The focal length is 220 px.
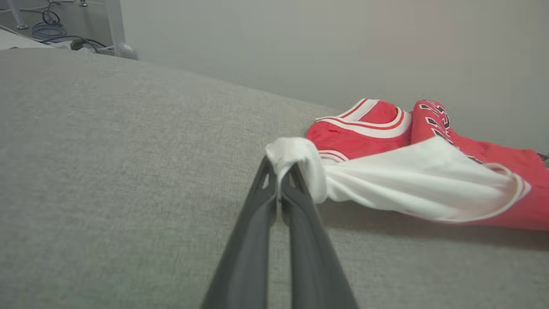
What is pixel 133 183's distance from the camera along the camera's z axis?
136 mm

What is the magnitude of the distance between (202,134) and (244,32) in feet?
1.10

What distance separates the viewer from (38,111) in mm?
155

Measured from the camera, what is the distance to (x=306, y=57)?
18.06 inches

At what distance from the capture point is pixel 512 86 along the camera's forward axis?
48.0 cm

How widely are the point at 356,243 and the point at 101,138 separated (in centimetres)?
19.4

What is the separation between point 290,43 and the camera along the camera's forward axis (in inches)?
17.24

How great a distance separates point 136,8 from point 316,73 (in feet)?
1.27

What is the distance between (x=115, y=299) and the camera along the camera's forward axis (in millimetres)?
98

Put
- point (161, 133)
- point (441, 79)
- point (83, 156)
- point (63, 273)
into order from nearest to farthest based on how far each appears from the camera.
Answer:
1. point (63, 273)
2. point (83, 156)
3. point (161, 133)
4. point (441, 79)

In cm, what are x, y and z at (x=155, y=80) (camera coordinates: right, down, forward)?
(-12.4, -7.6, 22.0)

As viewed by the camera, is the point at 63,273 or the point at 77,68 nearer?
the point at 63,273

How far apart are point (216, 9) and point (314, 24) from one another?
0.19 meters

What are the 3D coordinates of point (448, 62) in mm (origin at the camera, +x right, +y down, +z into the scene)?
(367, -193, 450)

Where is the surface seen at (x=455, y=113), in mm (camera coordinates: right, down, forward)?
(452, -102, 542)

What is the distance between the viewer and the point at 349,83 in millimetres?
496

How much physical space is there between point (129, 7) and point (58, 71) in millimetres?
306

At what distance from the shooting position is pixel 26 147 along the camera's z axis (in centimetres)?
13.2

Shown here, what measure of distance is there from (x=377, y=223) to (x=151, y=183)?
6.41 inches

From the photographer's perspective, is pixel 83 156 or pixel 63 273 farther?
pixel 83 156

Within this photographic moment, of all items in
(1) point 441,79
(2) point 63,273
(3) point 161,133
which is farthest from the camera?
(1) point 441,79

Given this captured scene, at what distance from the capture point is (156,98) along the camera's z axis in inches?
7.85

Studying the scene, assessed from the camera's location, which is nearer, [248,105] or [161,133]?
[161,133]
